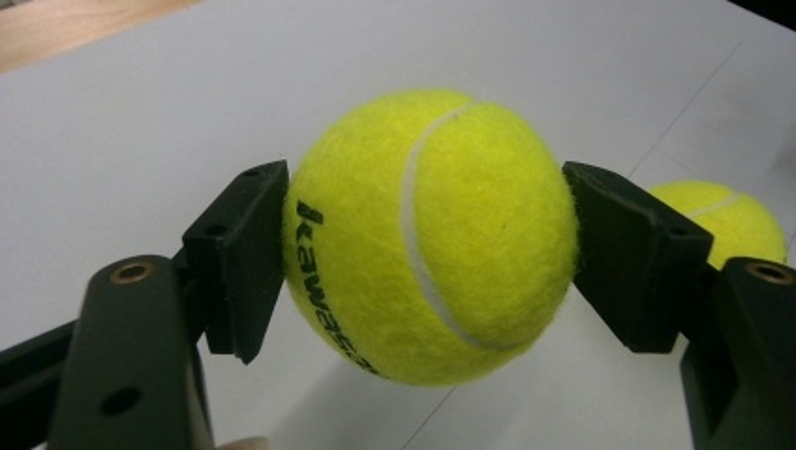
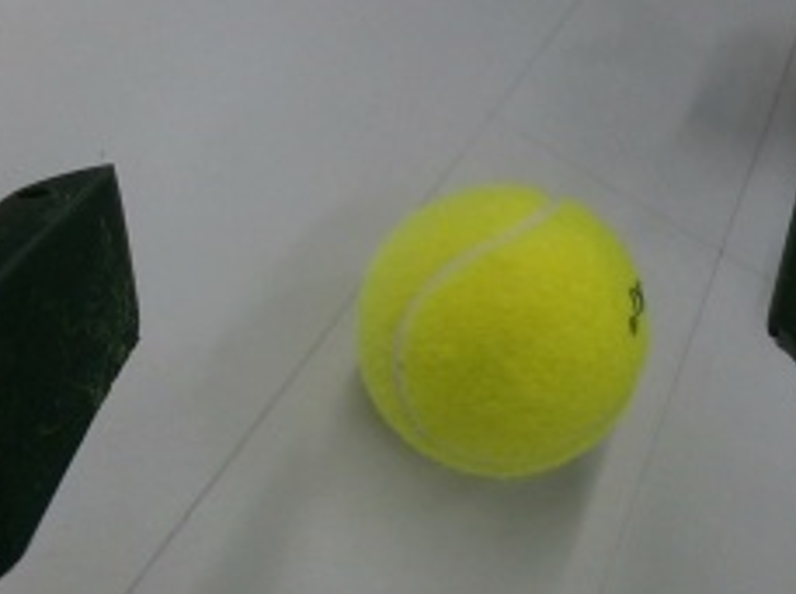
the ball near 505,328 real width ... 0.061 m.
